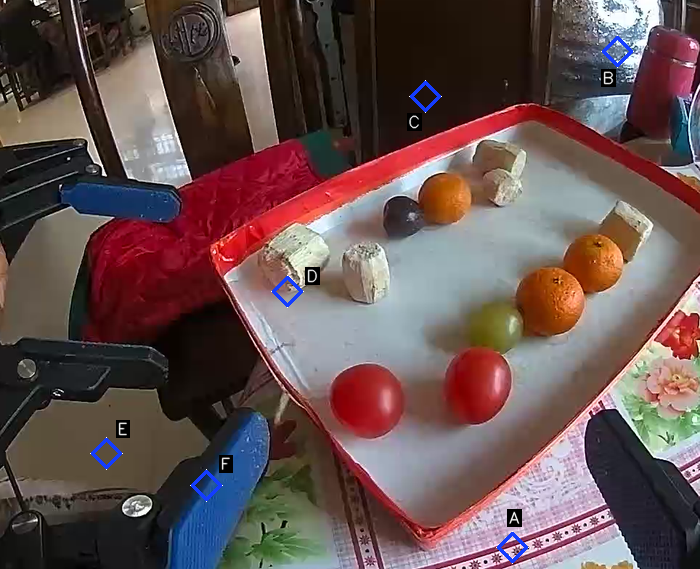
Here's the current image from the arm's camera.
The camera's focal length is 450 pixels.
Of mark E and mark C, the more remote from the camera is mark C.
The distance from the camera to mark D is 25.8 centimetres.
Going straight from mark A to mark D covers 17.9 centimetres.
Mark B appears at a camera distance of 57.6 centimetres.
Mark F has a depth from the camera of 8.2 centimetres.
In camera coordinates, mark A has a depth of 15.3 centimetres.
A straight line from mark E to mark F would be 108.0 centimetres long.
